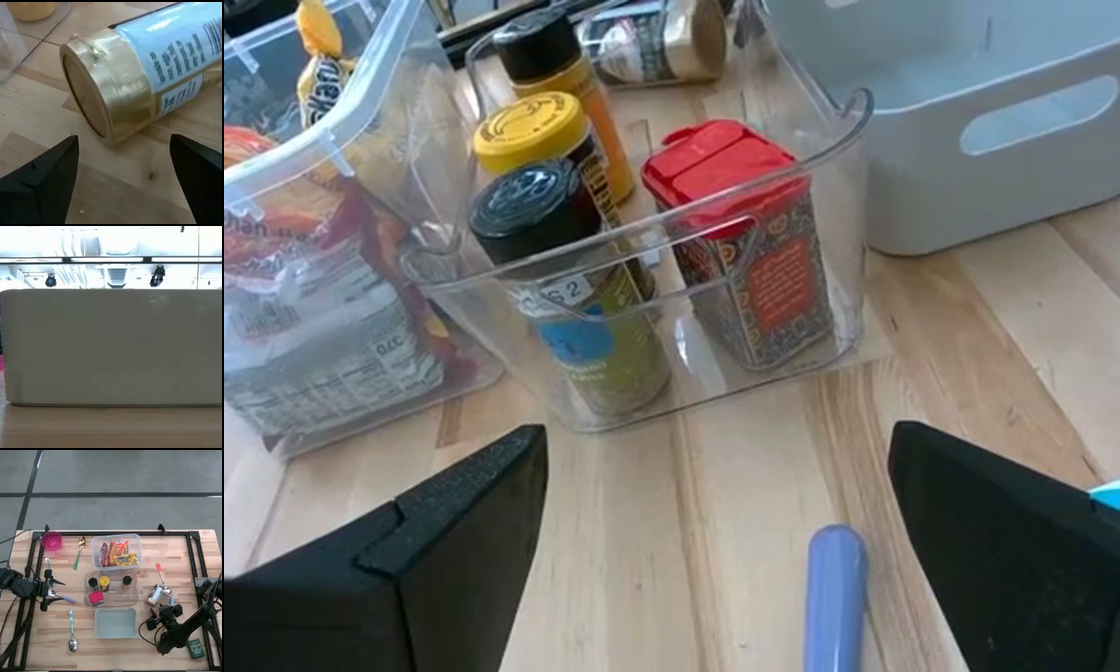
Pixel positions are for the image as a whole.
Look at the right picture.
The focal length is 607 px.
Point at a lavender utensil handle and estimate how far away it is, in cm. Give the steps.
Pixel: (837, 579)
Endpoints: (805, 597), (864, 599)
Apparent span = √((864 − 805)² + (599 − 597)²) = 59 px
Actual span ≈ 1.8 cm
Distance = focal length × actual span ÷ apparent span = 607 × 1.8 ÷ 59 = 18.5 cm
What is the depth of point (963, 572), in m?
0.084
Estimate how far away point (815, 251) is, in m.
0.212
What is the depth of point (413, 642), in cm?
6.4
